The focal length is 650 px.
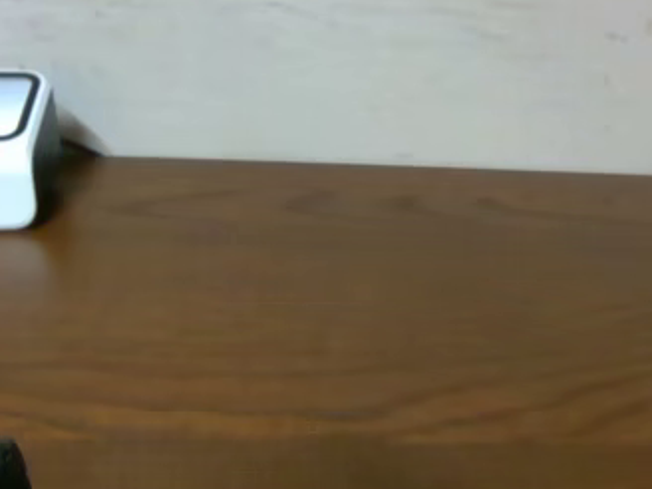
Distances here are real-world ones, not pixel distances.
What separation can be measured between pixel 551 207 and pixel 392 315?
0.728ft

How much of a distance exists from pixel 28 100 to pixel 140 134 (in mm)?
117

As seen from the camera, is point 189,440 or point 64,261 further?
point 64,261

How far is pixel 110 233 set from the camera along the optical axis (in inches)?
19.06

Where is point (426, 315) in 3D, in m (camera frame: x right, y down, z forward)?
(0.064, 0.045, 0.411)

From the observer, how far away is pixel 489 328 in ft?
1.32

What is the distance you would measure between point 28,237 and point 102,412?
20.0 cm

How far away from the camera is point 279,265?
455 millimetres

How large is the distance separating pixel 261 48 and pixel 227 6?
4.3 cm

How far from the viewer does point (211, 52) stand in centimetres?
55.5

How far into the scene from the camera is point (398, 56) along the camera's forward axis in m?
0.56

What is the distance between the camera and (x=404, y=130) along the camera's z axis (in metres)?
0.59

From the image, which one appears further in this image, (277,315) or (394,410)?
(277,315)

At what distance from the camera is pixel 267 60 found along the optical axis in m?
0.56

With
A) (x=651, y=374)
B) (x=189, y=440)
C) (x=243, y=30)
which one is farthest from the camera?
(x=243, y=30)

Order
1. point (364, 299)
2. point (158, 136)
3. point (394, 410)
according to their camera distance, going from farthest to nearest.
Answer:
point (158, 136) > point (364, 299) > point (394, 410)

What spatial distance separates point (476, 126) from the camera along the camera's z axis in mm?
590

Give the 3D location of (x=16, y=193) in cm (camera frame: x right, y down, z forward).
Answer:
(-21.8, -3.6, 46.0)

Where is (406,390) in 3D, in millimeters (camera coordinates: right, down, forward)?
(44, 80, 350)

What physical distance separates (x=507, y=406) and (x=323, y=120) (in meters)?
0.33

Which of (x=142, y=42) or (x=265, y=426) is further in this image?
(x=142, y=42)

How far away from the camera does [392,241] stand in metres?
0.49

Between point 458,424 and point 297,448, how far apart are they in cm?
8.4
